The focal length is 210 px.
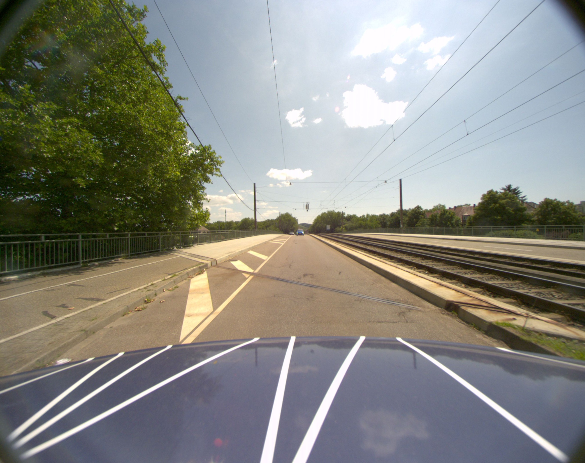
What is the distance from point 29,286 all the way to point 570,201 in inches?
3686

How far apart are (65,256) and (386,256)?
43.6 feet

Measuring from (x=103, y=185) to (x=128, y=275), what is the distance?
5583 millimetres

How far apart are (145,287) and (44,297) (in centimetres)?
192

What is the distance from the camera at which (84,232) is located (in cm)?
869

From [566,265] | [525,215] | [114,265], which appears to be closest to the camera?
[566,265]

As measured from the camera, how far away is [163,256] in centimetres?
1111

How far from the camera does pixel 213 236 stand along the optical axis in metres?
20.3

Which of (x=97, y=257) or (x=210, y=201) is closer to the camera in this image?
(x=97, y=257)

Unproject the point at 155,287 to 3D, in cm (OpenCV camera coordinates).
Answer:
(-387, 148, 574)

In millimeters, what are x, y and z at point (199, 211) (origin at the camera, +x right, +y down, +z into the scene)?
(-6665, -1594, 14594)

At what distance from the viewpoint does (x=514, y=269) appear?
6.04 m

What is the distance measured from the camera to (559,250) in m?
11.3

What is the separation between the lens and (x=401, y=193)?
4253cm

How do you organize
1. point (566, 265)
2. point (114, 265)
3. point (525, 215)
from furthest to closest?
1. point (525, 215)
2. point (114, 265)
3. point (566, 265)

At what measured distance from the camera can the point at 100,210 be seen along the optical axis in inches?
358

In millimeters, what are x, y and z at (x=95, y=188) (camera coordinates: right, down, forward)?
(-8718, -1983, 9021)

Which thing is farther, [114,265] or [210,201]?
[210,201]

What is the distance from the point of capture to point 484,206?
204ft

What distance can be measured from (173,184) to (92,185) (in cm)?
484

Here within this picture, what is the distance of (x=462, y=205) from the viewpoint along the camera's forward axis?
77.4 metres

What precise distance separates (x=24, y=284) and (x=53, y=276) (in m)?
1.01

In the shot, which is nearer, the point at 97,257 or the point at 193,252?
the point at 97,257
